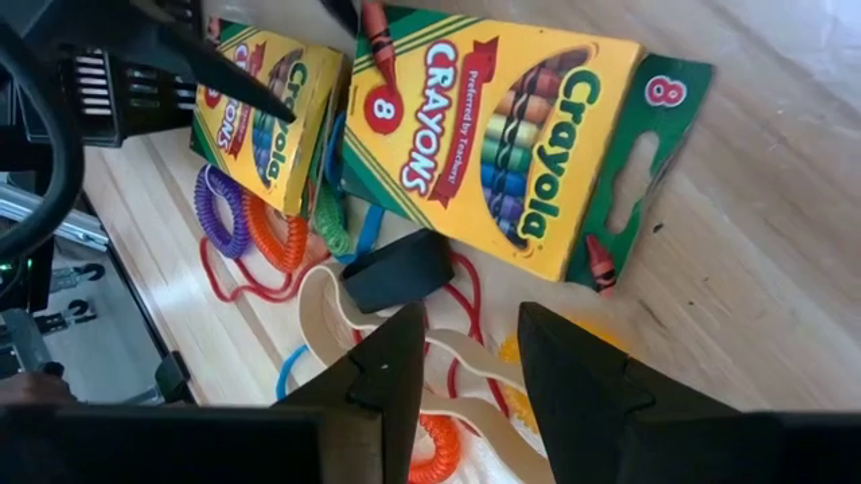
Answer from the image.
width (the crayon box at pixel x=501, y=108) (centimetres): 6.9
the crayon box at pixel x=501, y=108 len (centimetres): 11.1
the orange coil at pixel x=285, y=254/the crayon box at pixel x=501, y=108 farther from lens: orange coil
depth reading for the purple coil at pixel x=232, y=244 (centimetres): 25.5
